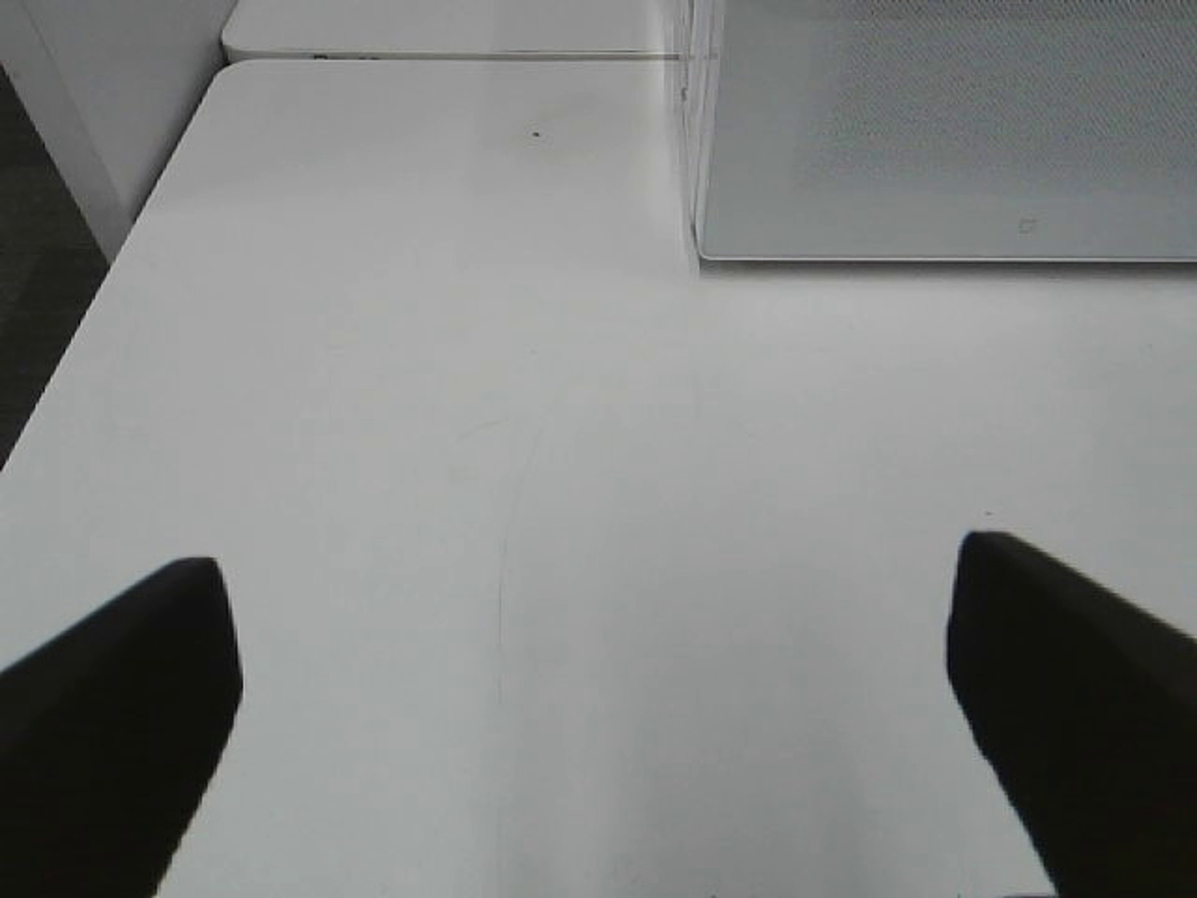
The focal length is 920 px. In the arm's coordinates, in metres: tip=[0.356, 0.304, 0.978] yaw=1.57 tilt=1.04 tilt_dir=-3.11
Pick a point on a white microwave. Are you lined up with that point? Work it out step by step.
White microwave: at (857, 130)
Where the gripper would land if lowered straight down: below the picture
Error right in the picture ≈ 0.126 m
Error up in the picture ≈ 0.344 m
Picture right, in the arm's axes = (cos(yaw), sin(yaw)) = (cos(1.57), sin(1.57)) = (0.001, 1.000)
Picture up, in the arm's axes = (-sin(yaw), cos(yaw)) = (-1.000, 0.001)
Move = error right × picture right + error up × picture up = 0.126 × (0.001, 1.000) + 0.344 × (-1.000, 0.001) = (-0.344, 0.126) m
Goal = tip + move = (0.356, 0.304) + (-0.344, 0.126) = (0.012, 0.430) m
Distance to move = √((-0.344)² + 0.126²) = 0.366 m
Lined up (within 0.02 m)? 0.366 ≥ 0.02, so no
